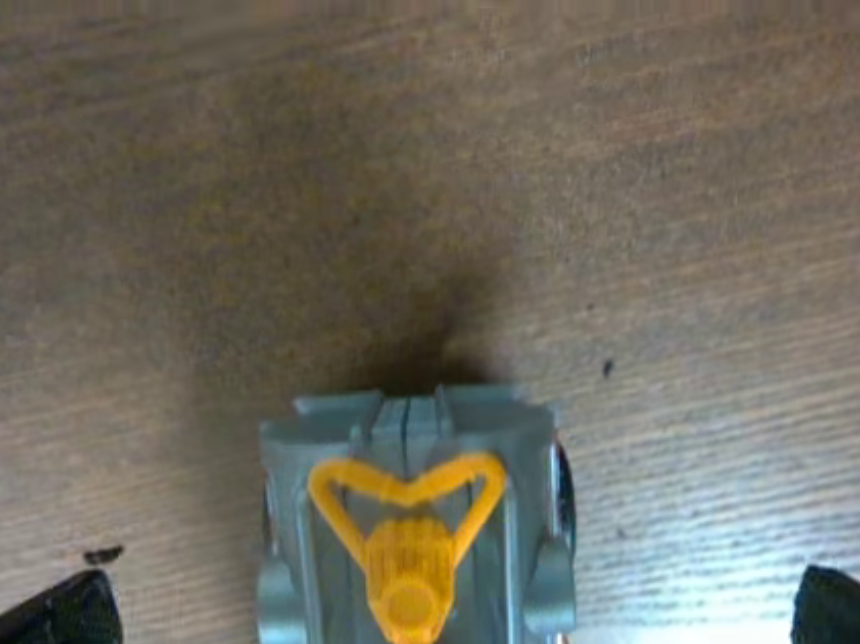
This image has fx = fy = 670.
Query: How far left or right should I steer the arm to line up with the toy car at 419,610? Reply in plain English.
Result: Probably 0.002 m left.
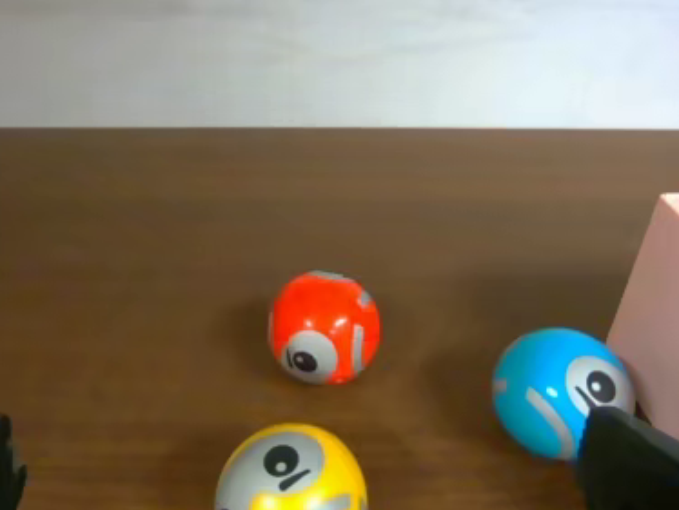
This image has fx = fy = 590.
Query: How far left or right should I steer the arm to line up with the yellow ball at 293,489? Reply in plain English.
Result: Probably 0.004 m left.
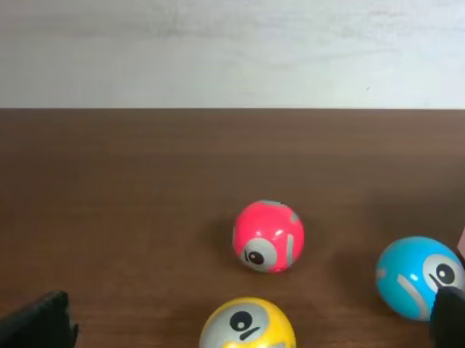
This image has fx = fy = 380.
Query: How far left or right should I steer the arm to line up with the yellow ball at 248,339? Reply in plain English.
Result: Probably 0.004 m left.
